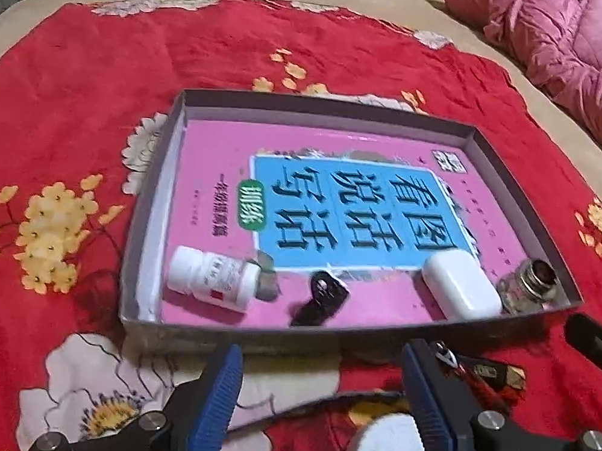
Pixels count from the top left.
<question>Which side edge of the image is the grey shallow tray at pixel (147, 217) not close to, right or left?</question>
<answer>right</answer>
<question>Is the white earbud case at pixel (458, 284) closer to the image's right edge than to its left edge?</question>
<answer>yes</answer>
